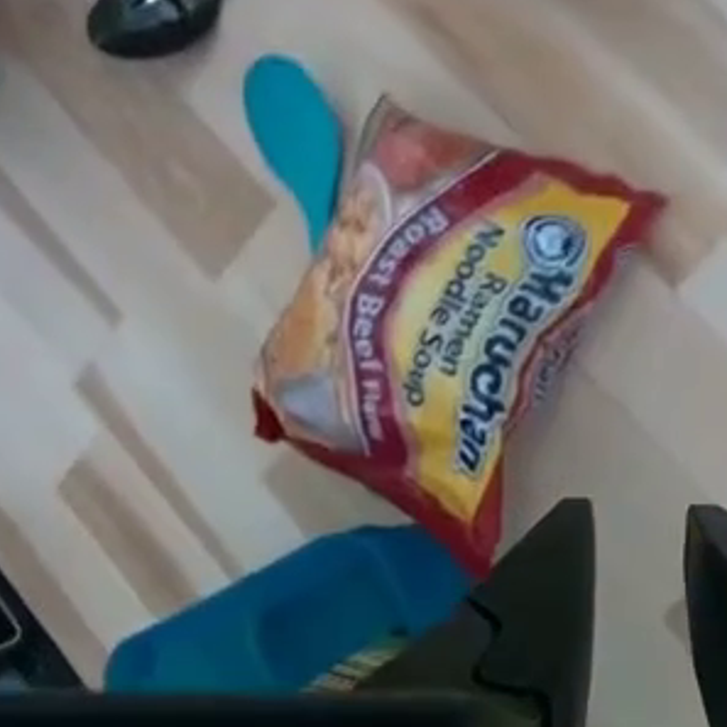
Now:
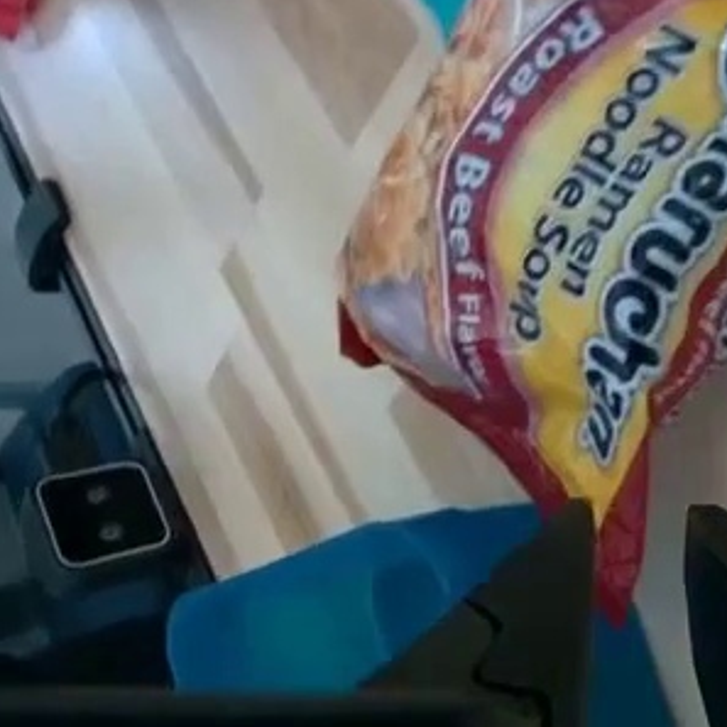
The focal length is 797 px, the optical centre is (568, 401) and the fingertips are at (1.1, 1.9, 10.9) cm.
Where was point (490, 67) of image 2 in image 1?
[373, 240]
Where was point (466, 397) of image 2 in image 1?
[358, 453]
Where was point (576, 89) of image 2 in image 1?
[435, 255]
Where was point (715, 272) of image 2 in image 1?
[530, 356]
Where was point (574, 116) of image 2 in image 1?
[436, 271]
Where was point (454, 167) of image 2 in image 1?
[356, 302]
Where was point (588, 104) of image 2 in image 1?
[444, 264]
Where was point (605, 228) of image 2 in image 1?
[466, 335]
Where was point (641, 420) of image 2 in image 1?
[497, 445]
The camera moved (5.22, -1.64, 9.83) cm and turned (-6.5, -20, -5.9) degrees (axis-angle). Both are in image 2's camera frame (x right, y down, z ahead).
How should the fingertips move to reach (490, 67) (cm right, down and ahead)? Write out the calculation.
In image 1: (373, 240)
Lens distortion: small
Without the rotation = (373, 240) rotated by (6.5, 20, 5.9) degrees = (676, 142)
Parallax in x = 676 - 490 = 186 px
Pixels from centre = 676 - 568 = 108 px
Depth = (focal length · move right - pixels from centre · move ahead) / parallax = (797 · 5.22 - 108 · 9.83) / 186 = (4160.34 - 1061.64) / 186 = 3098.7 / 186 = 16.7 cm
Right of the camera = (x - centre x) · depth / focal length = (490 - 568) · 16.7 / 797 = -1.6 cm
Down from the camera = (y - centre y) · depth / focal length = (67 - 401) · 16.7 / 797 = -7.0 cm
Offset = (right, down, depth) - fingertips = (-1.6, -7.0, 16.7) - (1.1, 1.9, 10.9) = (-2.7, -8.9, 5.8) cm
Between the fingers? no
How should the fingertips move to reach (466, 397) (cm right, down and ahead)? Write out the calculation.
In image 1: (358, 453)
Lens distortion: small
Without the rotation = (358, 453) rotated by (6.5, 20, 5.9) degrees = (641, 354)
Parallax in x = 641 - 466 = 175 px
Pixels from centre = 641 - 568 = 73 px
Depth = (focal length · move right - pixels from centre · move ahead) / parallax = (797 · 5.22 - 73 · 9.83) / 175 = (4160.34 - 717.59) / 175 = 3442.75 / 175 = 19.7 cm
Right of the camera = (x - centre x) · depth / focal length = (466 - 568) · 19.7 / 797 = -2.5 cm
Down from the camera = (y - centre y) · depth / focal length = (397 - 401) · 19.7 / 797 = -0.1 cm
Offset = (right, down, depth) - fingertips = (-2.5, -0.1, 19.7) - (1.1, 1.9, 10.9) = (-3.6, -2.0, 8.8) cm
Between the fingers? no
